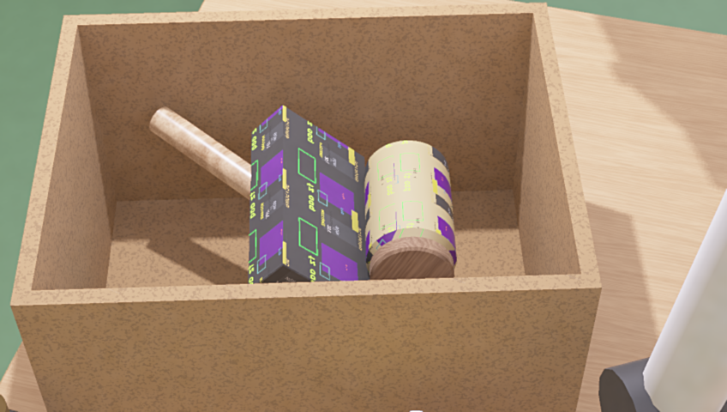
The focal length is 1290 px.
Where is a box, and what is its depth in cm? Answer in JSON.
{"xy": [304, 205], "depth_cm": 100.6}
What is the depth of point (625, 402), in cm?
84.4
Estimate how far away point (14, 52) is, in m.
2.56
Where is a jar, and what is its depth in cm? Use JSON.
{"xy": [409, 214], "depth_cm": 99.7}
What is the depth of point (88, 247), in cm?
108.4
